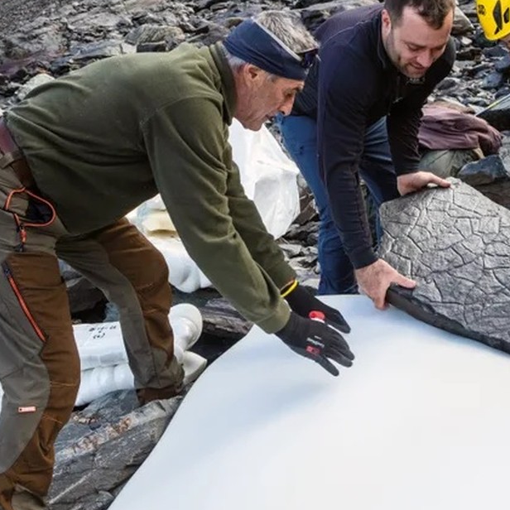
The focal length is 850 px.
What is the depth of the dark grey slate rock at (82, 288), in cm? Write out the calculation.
Opposite edges: (63, 260), (76, 315)
Real span ~ 31.3 cm
Span in the image = sqrt((76 - 63)**2 + (315 - 260)**2) = 57 px
Distance from the camera = focal length * real span / span in the image = 850 * 31.3 / 57 = 466.8 cm
